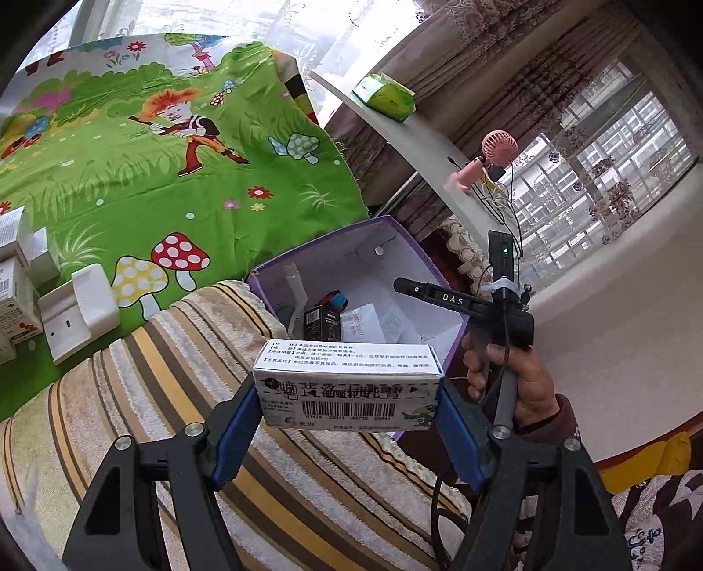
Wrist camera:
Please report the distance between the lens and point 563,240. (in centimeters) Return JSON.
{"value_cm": 130}
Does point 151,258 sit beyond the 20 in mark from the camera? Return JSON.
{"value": false}
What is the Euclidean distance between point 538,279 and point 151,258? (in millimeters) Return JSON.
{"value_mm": 1966}
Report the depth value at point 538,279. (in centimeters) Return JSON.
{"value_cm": 149}
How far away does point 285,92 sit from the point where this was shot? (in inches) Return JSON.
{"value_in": 14}
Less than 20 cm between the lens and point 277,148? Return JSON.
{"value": false}
